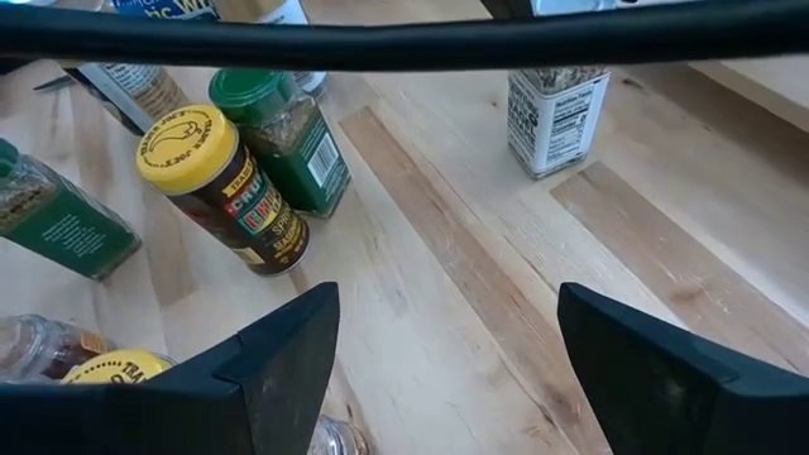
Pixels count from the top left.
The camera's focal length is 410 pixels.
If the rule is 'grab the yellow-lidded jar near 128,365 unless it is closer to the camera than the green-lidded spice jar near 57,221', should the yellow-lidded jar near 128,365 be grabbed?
no

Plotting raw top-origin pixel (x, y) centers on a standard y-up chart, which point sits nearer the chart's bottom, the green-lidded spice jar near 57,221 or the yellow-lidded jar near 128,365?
the green-lidded spice jar

